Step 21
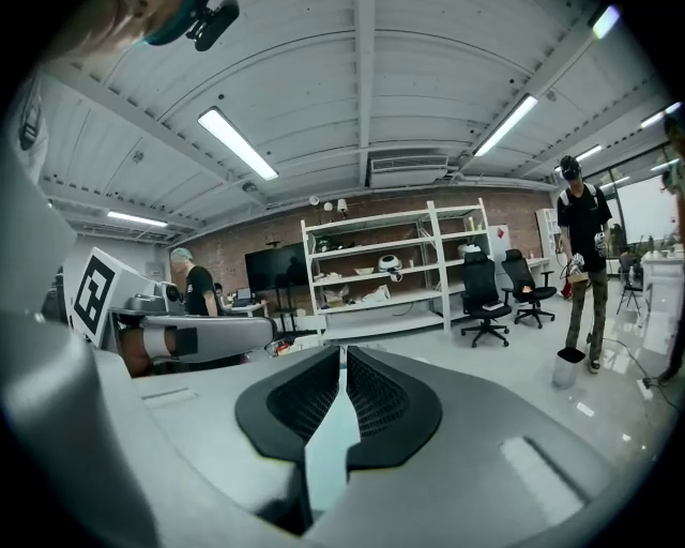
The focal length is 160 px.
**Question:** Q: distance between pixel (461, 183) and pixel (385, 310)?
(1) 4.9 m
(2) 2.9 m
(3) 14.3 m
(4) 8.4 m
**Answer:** (2) 2.9 m

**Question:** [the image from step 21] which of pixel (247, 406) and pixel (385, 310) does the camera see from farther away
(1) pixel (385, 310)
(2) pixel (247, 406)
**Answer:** (1) pixel (385, 310)

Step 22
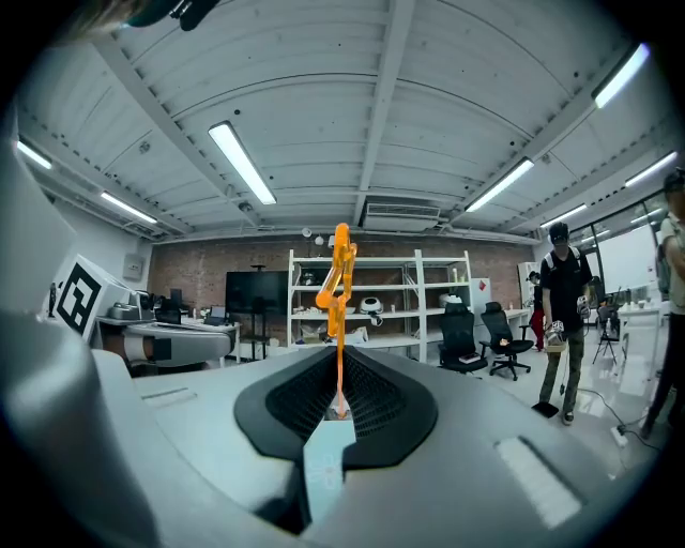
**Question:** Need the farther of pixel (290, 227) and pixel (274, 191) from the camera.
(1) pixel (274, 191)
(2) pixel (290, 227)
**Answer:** (2) pixel (290, 227)

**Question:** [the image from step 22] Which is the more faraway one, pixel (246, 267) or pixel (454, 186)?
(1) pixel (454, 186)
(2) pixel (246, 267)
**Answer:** (2) pixel (246, 267)

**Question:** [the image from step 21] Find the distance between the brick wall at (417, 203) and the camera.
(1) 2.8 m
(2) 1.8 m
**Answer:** (1) 2.8 m

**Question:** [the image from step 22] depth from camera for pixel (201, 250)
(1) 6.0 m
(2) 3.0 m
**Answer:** (2) 3.0 m

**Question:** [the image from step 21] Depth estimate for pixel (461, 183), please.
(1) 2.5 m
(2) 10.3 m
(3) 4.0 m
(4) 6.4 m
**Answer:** (1) 2.5 m

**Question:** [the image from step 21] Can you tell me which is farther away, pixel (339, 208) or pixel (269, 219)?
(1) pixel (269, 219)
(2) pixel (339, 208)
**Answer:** (1) pixel (269, 219)

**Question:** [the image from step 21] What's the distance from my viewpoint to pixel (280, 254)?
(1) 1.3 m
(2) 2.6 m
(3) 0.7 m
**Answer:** (2) 2.6 m

